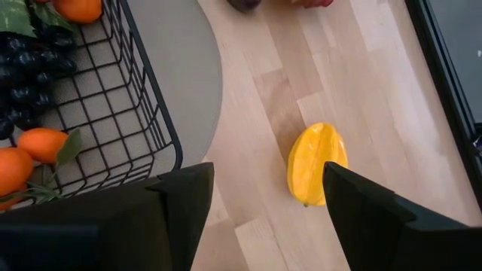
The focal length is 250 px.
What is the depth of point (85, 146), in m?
0.270
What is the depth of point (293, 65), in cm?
33.5
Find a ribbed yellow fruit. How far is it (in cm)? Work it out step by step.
Pixel: (318, 147)
Edges: (295, 197), (335, 130)
Size in the image = √((335 − 295)² + (197 − 130)²) = 78 px
True size ≈ 9.1 cm
Distance from the camera = focal length × true size ÷ size in the image = 250 × 9.1 ÷ 78 = 29.2 cm
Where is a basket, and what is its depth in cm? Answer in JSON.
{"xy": [111, 105], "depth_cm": 27.9}
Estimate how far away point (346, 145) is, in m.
0.349
